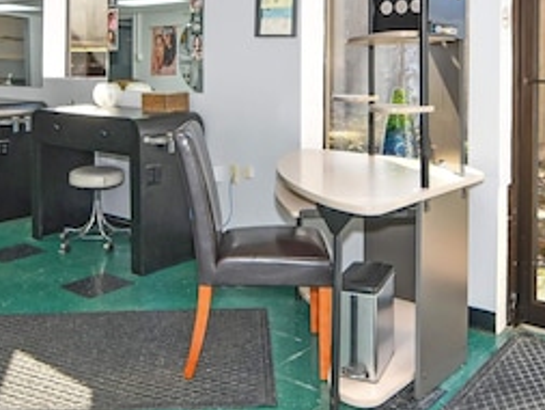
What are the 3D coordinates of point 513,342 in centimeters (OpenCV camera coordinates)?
(119, 65, 336)

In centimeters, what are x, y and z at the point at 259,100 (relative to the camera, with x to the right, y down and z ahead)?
(-9, -71, 429)

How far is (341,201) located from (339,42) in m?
2.00

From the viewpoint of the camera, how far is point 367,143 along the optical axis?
400 centimetres

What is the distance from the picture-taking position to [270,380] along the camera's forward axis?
2891mm

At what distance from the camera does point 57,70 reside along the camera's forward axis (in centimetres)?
587

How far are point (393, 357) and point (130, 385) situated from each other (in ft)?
3.78

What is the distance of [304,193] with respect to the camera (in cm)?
245

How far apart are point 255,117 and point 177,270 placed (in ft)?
3.75

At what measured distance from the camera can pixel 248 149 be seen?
14.5 feet

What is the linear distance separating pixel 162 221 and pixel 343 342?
1911 mm

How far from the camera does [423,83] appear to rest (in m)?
2.58

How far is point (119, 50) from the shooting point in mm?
5171

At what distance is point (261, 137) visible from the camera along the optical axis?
433 centimetres

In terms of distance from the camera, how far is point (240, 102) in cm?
441

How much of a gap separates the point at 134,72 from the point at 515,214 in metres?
3.10

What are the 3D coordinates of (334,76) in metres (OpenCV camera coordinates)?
(0.39, -0.82, 4.04)

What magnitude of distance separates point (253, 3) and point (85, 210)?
2.37 m
